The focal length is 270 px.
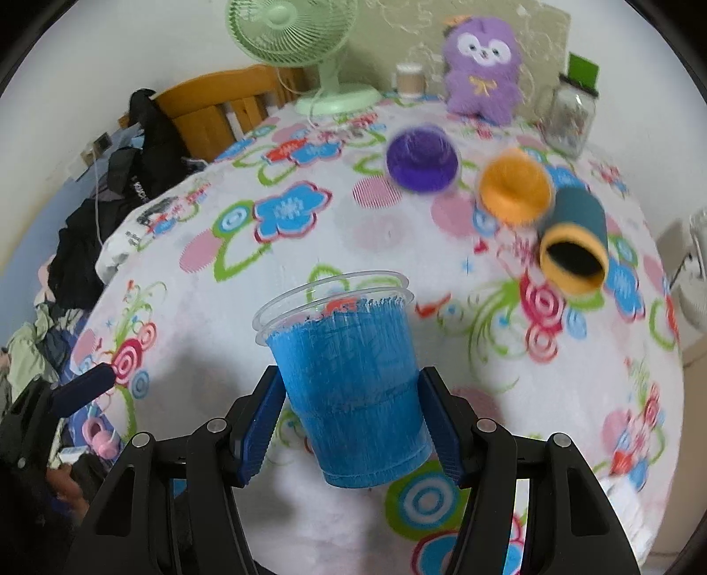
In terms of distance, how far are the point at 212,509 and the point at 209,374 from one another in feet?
0.539

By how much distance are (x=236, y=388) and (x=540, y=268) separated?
27.0 cm

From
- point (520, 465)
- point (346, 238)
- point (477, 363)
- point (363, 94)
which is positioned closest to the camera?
point (520, 465)

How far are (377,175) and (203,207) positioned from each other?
224mm

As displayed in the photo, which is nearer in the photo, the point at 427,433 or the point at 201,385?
the point at 427,433

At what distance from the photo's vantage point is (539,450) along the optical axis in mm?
63

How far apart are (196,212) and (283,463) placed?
310 millimetres

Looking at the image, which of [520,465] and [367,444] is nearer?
[520,465]

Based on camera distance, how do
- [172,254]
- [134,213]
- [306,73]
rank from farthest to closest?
[134,213] → [306,73] → [172,254]

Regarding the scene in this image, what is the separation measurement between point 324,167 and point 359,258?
155 millimetres

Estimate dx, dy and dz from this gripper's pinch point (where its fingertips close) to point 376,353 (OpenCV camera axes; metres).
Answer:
(0.008, -0.018, -0.033)

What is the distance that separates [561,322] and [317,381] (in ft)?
0.650

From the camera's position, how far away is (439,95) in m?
0.426

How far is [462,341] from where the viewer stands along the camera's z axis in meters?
0.178

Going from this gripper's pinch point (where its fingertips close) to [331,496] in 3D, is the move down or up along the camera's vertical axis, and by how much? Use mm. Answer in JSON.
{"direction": "down", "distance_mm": 84}

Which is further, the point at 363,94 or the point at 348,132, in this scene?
the point at 363,94

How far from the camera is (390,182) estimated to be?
0.272 metres

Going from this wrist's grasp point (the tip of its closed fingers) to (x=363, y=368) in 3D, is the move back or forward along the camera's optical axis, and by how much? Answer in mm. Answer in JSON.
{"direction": "back", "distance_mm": 35}

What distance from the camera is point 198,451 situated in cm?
6.1

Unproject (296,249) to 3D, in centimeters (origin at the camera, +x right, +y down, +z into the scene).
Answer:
(-5.0, -4.8, 23.9)

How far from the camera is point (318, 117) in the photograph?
40.1 centimetres

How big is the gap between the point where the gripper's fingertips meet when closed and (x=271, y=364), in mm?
83

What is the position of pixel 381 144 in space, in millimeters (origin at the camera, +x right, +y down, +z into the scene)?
(40, -212, 321)

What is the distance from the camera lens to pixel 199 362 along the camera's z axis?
194 mm

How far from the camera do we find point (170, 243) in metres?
0.275

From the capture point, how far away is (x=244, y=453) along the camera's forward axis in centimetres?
6.8

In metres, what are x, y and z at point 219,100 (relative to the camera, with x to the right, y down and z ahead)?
(-0.377, -0.580, 0.548)
